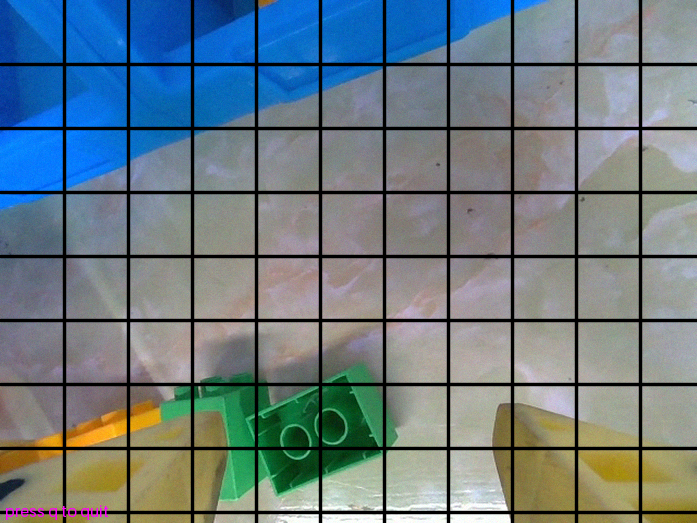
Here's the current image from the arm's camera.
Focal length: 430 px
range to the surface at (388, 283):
173 mm
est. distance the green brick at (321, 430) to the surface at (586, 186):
130 mm
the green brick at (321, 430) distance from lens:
156 mm
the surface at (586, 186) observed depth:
150 mm
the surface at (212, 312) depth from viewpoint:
201 mm
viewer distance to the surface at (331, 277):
181 mm
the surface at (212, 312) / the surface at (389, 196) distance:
99 mm
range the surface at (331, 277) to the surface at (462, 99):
89 mm
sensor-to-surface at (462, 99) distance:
166 mm
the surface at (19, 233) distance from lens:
252 mm
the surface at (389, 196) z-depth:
174 mm
